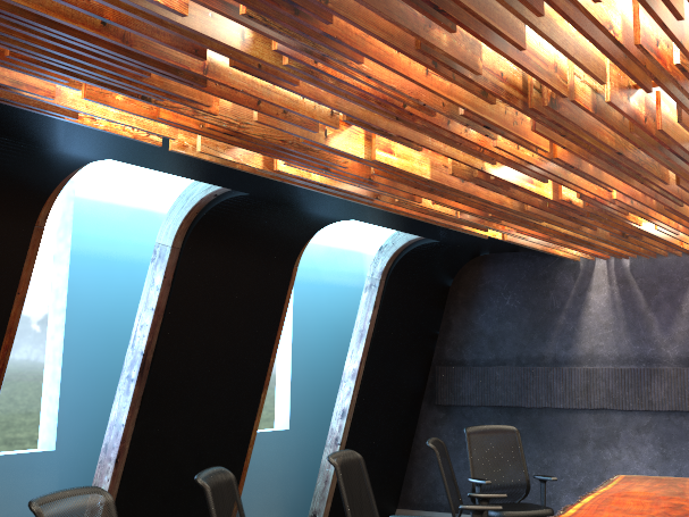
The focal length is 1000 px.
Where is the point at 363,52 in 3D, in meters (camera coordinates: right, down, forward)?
(0.07, -0.78, 3.75)

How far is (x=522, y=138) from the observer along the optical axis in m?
5.12

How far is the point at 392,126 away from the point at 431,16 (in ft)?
5.69

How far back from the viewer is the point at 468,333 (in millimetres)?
11962

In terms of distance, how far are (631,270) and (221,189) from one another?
5.26 m

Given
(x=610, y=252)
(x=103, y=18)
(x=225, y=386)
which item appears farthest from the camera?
(x=610, y=252)

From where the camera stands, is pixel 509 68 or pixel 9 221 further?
pixel 9 221

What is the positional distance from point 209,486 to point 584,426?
6913mm

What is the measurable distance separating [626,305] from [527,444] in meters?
1.95

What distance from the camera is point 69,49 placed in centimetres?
382

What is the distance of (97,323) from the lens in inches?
351

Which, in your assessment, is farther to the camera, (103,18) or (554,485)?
(554,485)

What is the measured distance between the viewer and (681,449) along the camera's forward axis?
10536 mm

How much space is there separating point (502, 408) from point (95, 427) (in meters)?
4.83

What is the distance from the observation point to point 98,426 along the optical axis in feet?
29.2

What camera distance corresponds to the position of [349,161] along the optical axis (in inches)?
243

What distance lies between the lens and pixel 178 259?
8.07 m

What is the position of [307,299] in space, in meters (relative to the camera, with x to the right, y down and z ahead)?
(-0.43, 0.46, 11.69)

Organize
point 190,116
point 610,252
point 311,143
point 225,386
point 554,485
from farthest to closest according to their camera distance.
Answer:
point 554,485
point 610,252
point 225,386
point 311,143
point 190,116

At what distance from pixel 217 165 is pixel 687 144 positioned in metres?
3.02

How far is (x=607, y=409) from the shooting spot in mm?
10990

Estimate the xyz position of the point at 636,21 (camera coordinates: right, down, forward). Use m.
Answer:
(1.09, -0.88, 3.60)

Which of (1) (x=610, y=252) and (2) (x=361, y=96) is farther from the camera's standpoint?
(1) (x=610, y=252)
